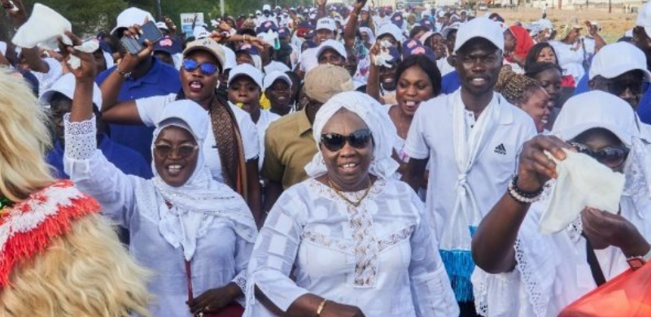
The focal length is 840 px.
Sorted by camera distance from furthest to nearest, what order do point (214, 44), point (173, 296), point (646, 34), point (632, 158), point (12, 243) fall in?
point (646, 34) → point (214, 44) → point (173, 296) → point (632, 158) → point (12, 243)

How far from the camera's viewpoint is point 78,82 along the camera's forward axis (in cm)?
329

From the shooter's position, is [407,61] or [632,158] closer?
[632,158]

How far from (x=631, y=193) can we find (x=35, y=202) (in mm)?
2063

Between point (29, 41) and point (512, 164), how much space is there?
2.53 metres

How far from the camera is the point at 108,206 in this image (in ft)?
11.9

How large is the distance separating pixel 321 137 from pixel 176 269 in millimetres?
884

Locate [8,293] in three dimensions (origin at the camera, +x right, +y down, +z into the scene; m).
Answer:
(-0.78, 0.34, 2.08)

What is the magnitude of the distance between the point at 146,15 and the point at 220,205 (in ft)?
10.5

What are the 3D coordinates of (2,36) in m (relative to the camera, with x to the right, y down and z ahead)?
(-5.64, -2.13, 14.72)

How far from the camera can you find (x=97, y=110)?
4.62 meters

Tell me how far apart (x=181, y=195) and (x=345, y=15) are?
3404cm

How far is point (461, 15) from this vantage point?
28.5 meters

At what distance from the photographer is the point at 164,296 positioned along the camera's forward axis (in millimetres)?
3777

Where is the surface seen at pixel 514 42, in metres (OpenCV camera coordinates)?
(2.56, -1.57, 11.37)

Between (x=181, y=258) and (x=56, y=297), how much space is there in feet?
5.42

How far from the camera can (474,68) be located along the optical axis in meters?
4.72

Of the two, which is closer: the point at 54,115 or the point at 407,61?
the point at 54,115

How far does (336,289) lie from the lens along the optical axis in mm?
3412

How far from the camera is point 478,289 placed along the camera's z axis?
315 centimetres

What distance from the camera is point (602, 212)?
2627mm

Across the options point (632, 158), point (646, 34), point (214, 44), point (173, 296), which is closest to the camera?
point (632, 158)

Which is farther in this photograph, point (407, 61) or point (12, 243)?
point (407, 61)
